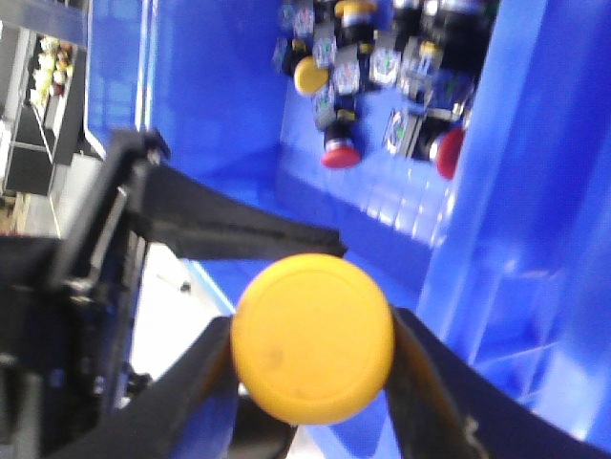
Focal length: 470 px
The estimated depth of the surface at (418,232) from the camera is 367 mm.
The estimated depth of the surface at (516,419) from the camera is 70 mm.
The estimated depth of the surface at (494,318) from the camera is 180 mm.
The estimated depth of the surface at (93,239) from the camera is 155 mm.
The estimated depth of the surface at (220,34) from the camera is 494 mm.
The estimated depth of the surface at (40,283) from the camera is 143 mm.
